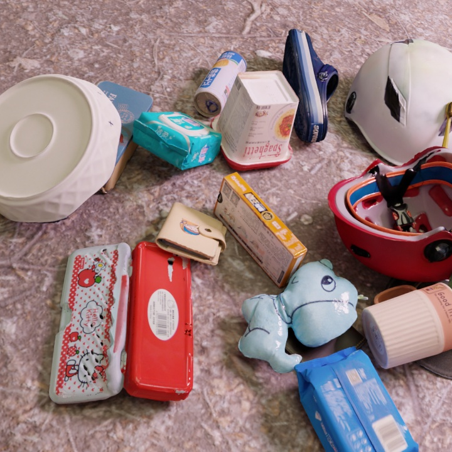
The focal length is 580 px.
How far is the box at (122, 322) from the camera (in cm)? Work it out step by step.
Edges: (141, 241), (142, 398)
True size: about 18.0 cm
Size in pixels = sqrt((142 - 141)^2 + (398 - 241)^2) = 157 px
Distance = focal length * true size / size in pixels = 580 * 18.0 / 157 = 66.5 cm
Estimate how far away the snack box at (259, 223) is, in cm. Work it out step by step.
Edges: (220, 184), (296, 269)
True size: about 15.3 cm
Size in pixels = sqrt((296 - 220)^2 + (269 - 184)^2) = 114 px
Distance = focal length * true size / size in pixels = 580 * 15.3 / 114 = 77.8 cm
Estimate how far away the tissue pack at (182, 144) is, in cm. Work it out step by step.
Edges: (139, 116), (214, 159)
True size: about 12.5 cm
Size in pixels = sqrt((214 - 139)^2 + (159 - 116)^2) = 86 px
Distance = focal length * true size / size in pixels = 580 * 12.5 / 86 = 84.3 cm
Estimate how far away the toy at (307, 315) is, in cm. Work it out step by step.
Edges: (241, 354), (347, 279)
True size: about 15.8 cm
Size in pixels = sqrt((347 - 241)^2 + (354 - 279)^2) = 130 px
Distance = focal length * true size / size in pixels = 580 * 15.8 / 130 = 70.5 cm
